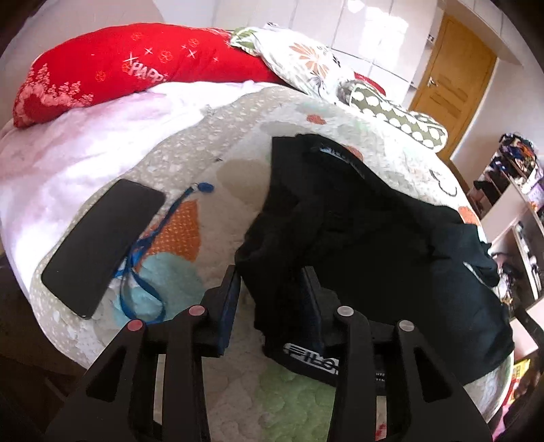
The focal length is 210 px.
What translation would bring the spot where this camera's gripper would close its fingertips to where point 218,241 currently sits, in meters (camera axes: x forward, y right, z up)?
(0.061, -0.048, 0.017)

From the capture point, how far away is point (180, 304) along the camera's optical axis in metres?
0.143

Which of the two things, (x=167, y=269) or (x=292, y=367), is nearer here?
(x=292, y=367)

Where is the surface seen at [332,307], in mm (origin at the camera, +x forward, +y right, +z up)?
(80, 26, -36)

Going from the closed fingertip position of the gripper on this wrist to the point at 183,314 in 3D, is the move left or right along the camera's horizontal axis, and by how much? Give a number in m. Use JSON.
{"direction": "left", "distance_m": 0.034}

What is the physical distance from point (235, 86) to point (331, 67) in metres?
0.387

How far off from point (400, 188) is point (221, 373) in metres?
0.377

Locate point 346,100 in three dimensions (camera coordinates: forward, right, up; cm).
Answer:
(59.6, 26.3, 41.5)

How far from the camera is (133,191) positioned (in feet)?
0.666

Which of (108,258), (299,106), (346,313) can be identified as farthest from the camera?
(299,106)

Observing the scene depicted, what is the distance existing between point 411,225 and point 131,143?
0.432 m

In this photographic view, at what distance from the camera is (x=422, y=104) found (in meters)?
1.857

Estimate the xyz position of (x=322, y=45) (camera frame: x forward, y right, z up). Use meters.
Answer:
(0.611, 0.215, 0.724)

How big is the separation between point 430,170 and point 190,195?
0.554 meters

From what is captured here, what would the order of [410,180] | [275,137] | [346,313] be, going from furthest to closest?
[410,180] > [275,137] > [346,313]

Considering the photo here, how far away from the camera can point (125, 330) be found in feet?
0.190

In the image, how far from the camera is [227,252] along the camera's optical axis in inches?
7.30

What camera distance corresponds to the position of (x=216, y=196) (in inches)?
8.98

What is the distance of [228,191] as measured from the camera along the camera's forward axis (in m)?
0.237

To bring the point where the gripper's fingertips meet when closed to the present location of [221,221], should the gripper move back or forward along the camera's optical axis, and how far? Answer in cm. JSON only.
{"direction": "forward", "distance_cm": 7.7}

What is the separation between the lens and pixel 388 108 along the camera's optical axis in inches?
21.28

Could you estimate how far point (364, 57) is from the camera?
4.484 ft

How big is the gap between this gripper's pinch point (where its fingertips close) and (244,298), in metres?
0.044

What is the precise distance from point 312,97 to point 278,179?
469 mm

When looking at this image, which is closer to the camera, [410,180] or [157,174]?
[157,174]

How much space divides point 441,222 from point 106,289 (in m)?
0.395

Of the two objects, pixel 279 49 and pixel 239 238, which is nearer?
pixel 239 238
